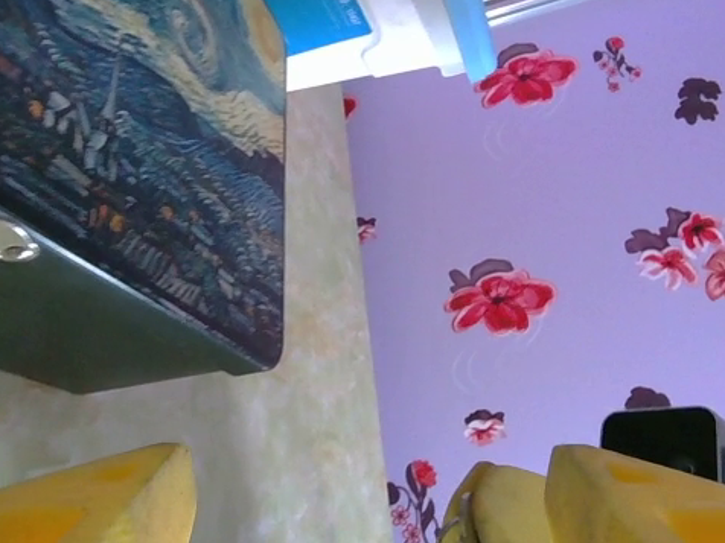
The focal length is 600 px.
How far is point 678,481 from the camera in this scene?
0.078 meters

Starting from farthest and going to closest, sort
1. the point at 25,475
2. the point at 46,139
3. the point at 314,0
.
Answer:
the point at 314,0 → the point at 25,475 → the point at 46,139

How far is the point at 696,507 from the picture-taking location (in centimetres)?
7.2

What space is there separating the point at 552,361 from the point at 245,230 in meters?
0.504

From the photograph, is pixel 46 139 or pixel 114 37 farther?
pixel 114 37

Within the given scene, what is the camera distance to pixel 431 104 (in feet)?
2.465

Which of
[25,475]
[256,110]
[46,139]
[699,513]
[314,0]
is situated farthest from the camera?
[314,0]

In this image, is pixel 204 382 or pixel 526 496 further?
pixel 204 382

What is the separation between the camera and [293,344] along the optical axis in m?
0.445

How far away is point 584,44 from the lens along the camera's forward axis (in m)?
0.706

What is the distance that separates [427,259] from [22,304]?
57.7 cm

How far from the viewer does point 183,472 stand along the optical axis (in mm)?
92

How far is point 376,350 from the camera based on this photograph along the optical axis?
2.298 ft

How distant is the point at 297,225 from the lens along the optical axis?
50.1 cm

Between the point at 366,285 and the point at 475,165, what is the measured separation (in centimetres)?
19.6

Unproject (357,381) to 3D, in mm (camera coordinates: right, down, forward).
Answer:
(-5, 102, 566)

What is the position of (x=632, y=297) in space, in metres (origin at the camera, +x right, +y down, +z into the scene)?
(0.286, 0.027, 0.631)

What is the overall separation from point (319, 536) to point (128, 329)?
30.5 centimetres

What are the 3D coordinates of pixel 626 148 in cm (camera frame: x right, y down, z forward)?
(29.7, -13.9, 66.6)

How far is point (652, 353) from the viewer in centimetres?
61.4

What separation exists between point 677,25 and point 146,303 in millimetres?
730

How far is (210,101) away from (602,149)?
0.574 metres

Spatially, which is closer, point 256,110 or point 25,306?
point 25,306
